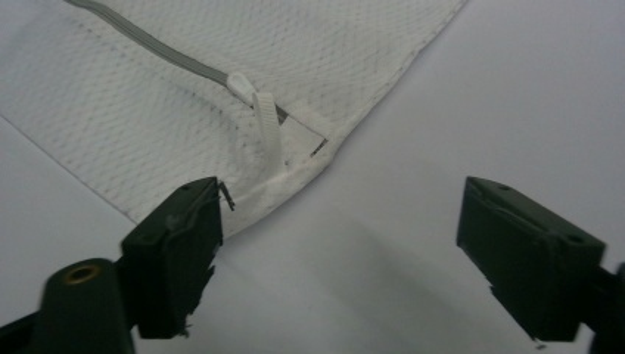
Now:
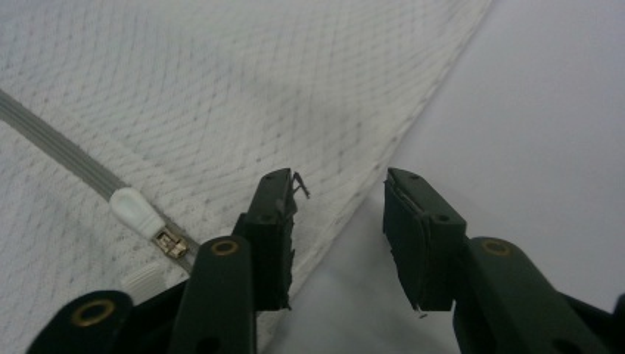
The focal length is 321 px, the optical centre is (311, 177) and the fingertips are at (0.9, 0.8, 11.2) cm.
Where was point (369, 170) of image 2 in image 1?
[395, 70]
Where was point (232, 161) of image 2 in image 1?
[300, 67]
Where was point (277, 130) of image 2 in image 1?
[332, 49]
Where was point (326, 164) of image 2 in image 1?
[366, 68]
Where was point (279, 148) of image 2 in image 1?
[333, 60]
